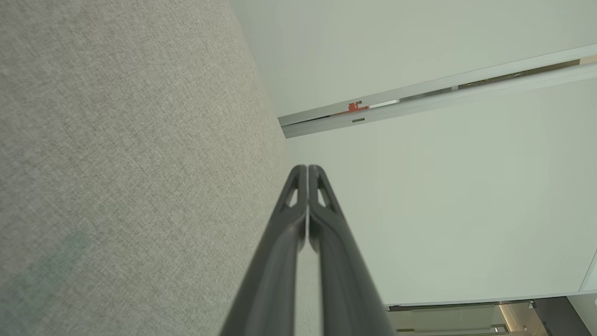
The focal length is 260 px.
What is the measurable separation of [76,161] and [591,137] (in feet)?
3.56

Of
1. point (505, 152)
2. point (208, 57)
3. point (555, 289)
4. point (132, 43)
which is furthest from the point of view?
point (555, 289)

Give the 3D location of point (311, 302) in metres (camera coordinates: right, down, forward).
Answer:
(0.021, 0.213, 0.415)

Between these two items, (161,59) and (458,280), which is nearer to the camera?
(161,59)

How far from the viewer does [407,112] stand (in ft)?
2.36

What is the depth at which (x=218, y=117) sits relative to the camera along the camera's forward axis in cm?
26.0

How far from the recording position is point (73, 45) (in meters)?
0.14

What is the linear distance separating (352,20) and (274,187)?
1.567ft

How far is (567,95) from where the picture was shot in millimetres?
628

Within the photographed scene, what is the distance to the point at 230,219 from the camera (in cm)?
25.0

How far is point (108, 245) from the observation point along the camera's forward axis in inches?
5.69

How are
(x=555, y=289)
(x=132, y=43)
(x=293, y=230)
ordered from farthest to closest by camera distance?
(x=555, y=289) → (x=132, y=43) → (x=293, y=230)

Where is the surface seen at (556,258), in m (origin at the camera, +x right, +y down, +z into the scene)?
(0.968, 0.343, 0.935)

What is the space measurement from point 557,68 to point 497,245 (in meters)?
0.64

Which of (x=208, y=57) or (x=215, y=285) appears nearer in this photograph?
(x=215, y=285)

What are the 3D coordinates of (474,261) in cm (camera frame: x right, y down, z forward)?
(69.1, 36.7, 100.8)

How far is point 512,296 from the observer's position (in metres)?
1.05

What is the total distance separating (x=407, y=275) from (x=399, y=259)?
0.377 feet

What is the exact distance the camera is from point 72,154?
0.434 ft

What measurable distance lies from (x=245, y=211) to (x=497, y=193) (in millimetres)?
895

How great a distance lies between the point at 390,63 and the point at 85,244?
68.8 cm

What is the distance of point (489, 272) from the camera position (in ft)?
3.38

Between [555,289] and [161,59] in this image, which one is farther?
[555,289]
